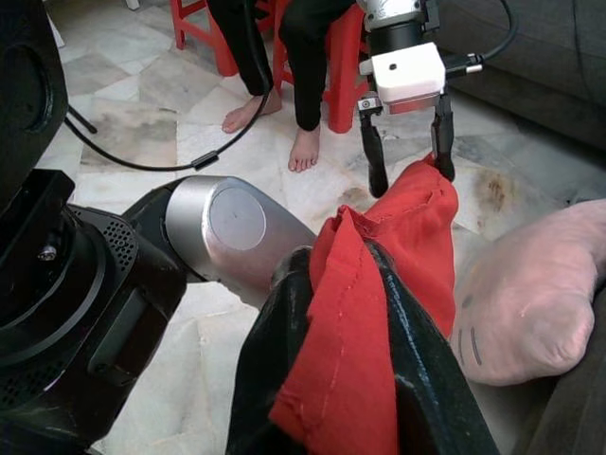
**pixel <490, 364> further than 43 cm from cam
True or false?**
True.

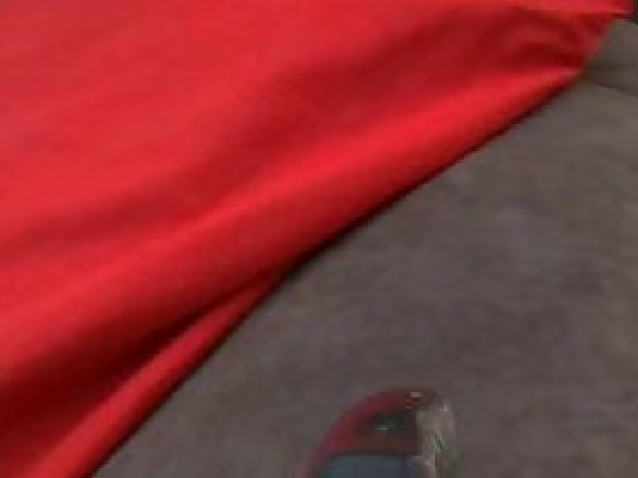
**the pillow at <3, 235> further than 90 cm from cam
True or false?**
False.

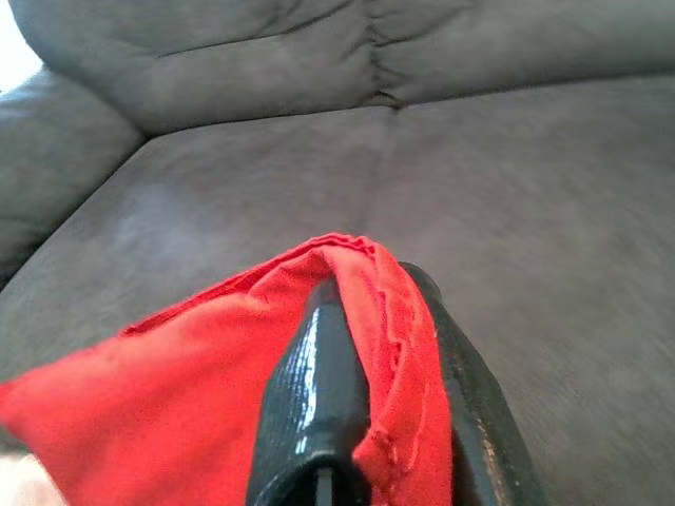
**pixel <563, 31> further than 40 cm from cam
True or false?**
True.

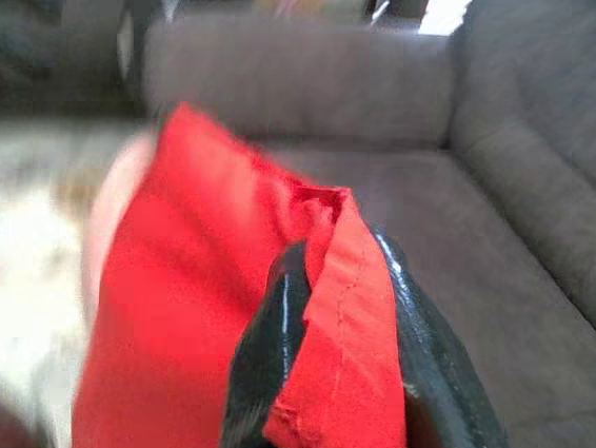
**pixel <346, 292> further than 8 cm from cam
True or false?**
False.

